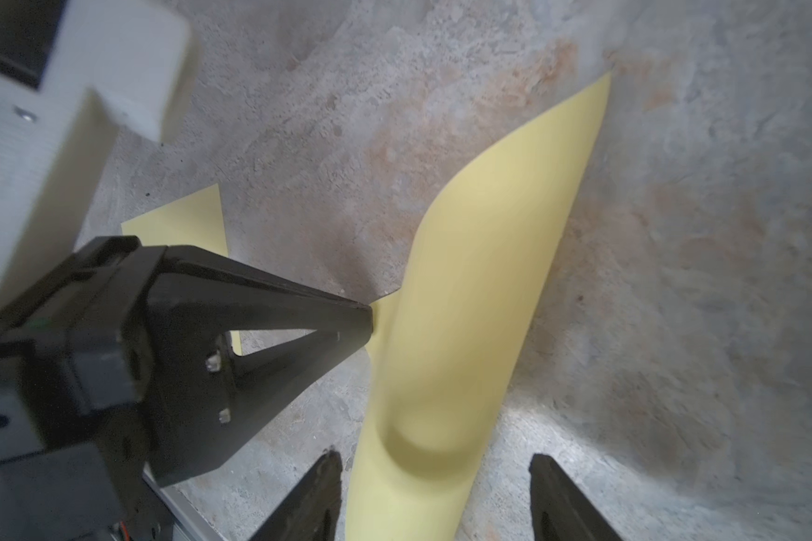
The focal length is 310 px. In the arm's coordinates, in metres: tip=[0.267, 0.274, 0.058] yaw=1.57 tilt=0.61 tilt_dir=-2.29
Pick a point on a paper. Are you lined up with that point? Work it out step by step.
Paper: at (188, 222)
Going straight down, the gripper lands at: (485, 406)
Error right in the image ~ -0.224 m
Error up in the image ~ 0.084 m
Image right, in the arm's axes = (cos(yaw), sin(yaw)) = (cos(1.57), sin(1.57)) = (0.001, 1.000)
Image up, in the arm's axes = (-sin(yaw), cos(yaw)) = (-1.000, 0.001)
Move = error right * image right + error up * image up = -0.224 * (0.001, 1.000) + 0.084 * (-1.000, 0.001) = (-0.084, -0.224) m
Goal = tip + move = (0.267, 0.274) + (-0.084, -0.224) = (0.183, 0.050) m
Distance to move = sqrt((-0.084)**2 + (-0.224)**2) = 0.239 m
Lined up (within 0.02 m)? 0.239 >= 0.02, so no
